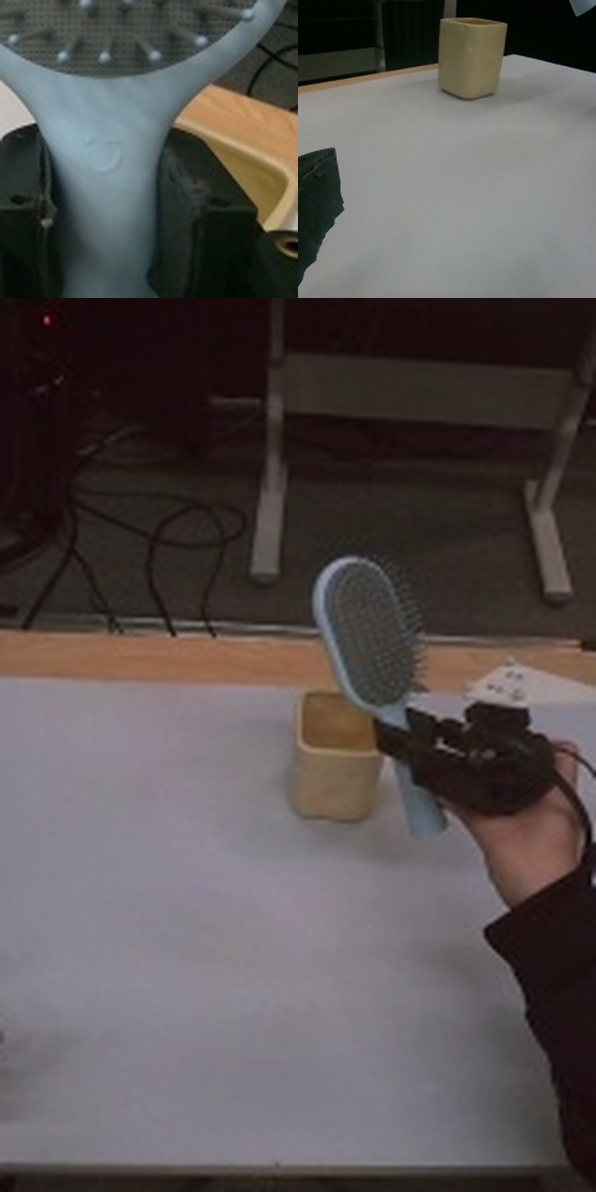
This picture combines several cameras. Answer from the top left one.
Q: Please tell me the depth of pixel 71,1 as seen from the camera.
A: 0.083 m.
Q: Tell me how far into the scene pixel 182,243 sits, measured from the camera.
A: 0.082 m.
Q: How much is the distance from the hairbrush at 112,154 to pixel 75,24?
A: 0.023 m.
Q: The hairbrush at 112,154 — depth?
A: 0.090 m.
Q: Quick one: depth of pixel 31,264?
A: 0.075 m.
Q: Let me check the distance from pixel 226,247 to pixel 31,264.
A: 0.029 m.
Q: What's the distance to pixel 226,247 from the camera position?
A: 0.079 m.
